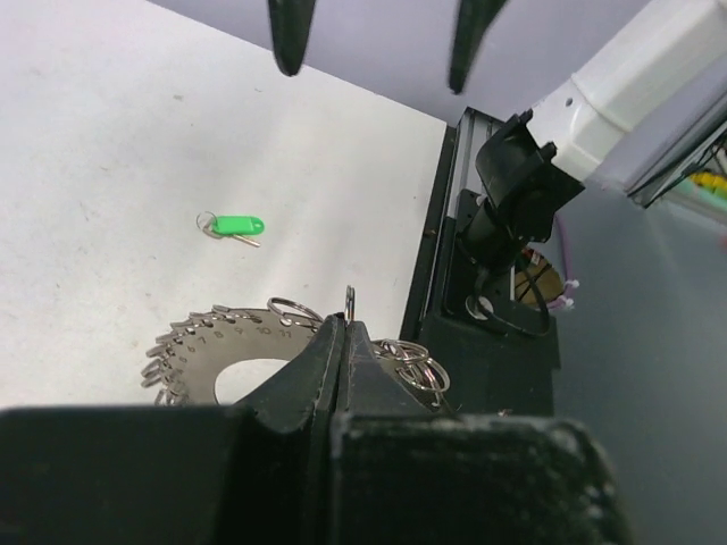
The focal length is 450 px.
How far into the scene is the point at (617, 391), counting from the camera? Use inches. Answer in a sentence.
The depth is 17.1 inches.
Estimate how far from the lens the point at (317, 42) is. Use inches. Tell me briefly.
26.3 inches from the camera.
I'd like to know which is nearer the camera: the point at (57, 366) or the point at (503, 241). Answer in a sentence.
The point at (57, 366) sits closer.
